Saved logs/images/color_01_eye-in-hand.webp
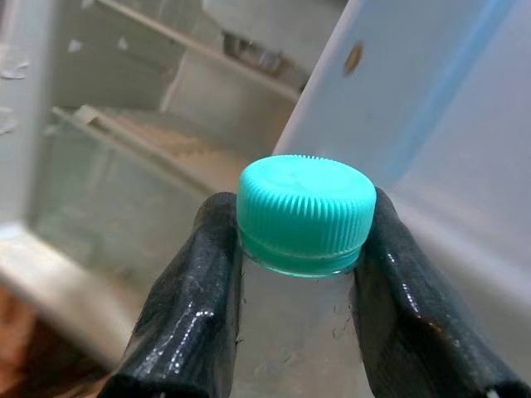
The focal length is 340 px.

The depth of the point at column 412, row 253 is 66 mm.
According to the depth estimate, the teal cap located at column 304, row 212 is 63 mm from the camera.
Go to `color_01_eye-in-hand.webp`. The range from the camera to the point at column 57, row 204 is 537 mm.
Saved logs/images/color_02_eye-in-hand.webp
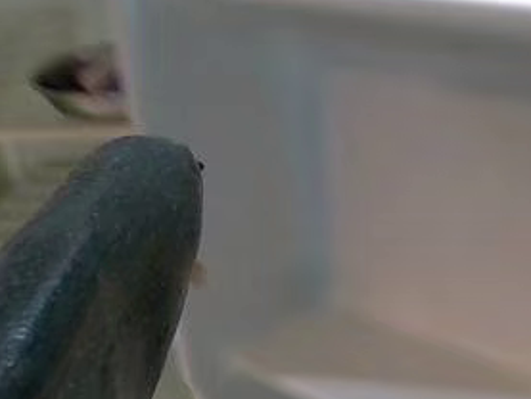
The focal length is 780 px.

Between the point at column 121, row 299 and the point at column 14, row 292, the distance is 13 mm.
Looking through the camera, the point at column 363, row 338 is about 402 mm away.
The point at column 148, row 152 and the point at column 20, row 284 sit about 31 mm from each other.
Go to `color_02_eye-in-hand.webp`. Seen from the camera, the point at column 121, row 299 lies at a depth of 79 mm.
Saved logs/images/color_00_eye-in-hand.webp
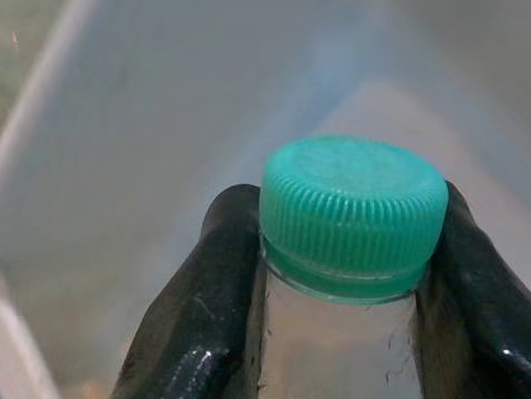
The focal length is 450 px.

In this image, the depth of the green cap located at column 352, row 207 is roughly 63 mm.
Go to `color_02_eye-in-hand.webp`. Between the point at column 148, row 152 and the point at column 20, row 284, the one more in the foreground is the point at column 20, row 284.
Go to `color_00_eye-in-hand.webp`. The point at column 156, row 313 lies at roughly 63 mm from the camera.
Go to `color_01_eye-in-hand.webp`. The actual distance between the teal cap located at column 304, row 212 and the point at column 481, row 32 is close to 180 mm.
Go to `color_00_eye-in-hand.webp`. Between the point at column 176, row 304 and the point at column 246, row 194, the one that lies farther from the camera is the point at column 246, row 194.
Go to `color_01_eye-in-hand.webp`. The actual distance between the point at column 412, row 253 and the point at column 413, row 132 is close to 144 mm.
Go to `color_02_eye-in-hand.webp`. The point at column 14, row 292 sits 69 mm from the camera.
